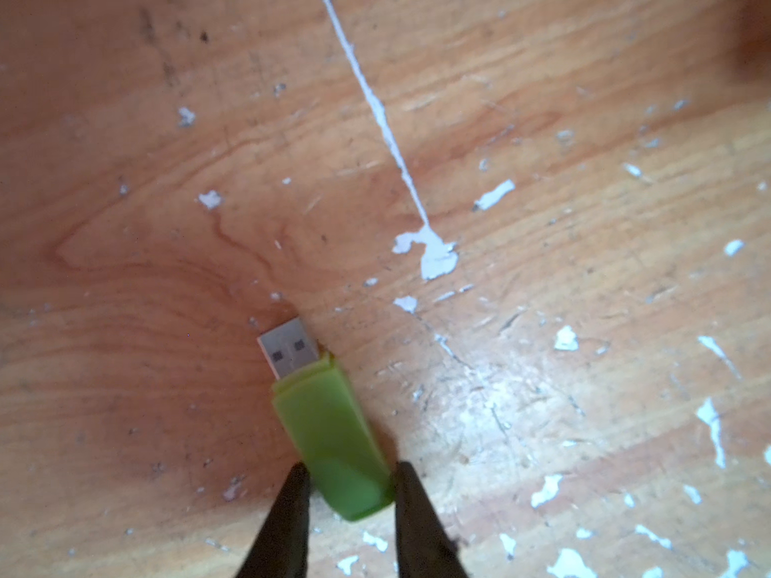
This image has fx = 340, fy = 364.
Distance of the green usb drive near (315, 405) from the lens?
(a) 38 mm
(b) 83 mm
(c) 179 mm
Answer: b
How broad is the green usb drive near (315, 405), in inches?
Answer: 0.7 in.
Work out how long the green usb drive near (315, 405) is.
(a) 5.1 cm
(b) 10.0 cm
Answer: a
